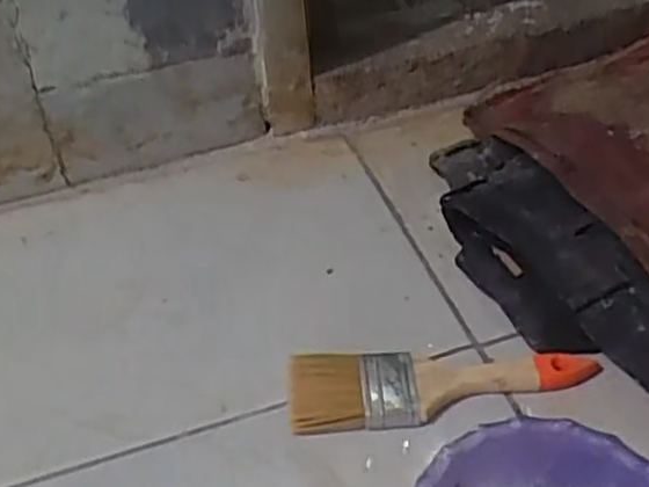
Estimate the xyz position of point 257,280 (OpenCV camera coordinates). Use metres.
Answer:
(-0.047, 0.026, 0.574)

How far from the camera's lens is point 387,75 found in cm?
69.5

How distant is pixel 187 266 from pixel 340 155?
0.176 metres

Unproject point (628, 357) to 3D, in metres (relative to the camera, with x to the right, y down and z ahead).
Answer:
(0.180, 0.068, 0.476)

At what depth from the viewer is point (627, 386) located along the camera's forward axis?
19.03 inches

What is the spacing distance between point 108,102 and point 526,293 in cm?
34.2

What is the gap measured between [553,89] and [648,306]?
267mm

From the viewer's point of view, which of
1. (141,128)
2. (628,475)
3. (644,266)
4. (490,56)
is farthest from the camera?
(490,56)

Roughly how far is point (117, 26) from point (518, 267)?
333 mm

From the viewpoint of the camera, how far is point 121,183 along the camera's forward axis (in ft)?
2.175

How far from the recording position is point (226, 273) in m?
0.577

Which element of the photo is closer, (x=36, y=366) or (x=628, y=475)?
(x=628, y=475)

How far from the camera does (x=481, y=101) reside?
27.98 inches

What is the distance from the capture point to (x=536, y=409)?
0.482 metres

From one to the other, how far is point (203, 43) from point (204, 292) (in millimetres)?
198

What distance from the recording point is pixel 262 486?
1.487 ft

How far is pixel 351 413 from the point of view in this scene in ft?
1.540

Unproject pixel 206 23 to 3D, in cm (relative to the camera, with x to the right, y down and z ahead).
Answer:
(-8.9, -16.7, 61.3)

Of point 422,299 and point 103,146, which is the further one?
point 103,146

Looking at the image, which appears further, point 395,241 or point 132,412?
point 395,241

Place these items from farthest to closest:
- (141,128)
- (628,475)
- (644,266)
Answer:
(141,128) > (644,266) > (628,475)

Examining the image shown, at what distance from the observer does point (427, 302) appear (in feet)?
1.814

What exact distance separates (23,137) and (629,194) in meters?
0.450
